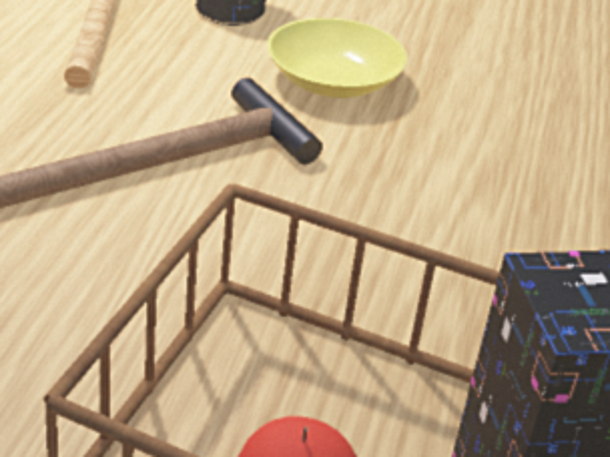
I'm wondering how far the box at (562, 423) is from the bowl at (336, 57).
~62.4 cm

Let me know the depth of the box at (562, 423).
~53.2 cm

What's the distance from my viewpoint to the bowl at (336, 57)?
~109.4 cm

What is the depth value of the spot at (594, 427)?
~53.8 cm

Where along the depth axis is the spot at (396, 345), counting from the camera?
~77.2 cm

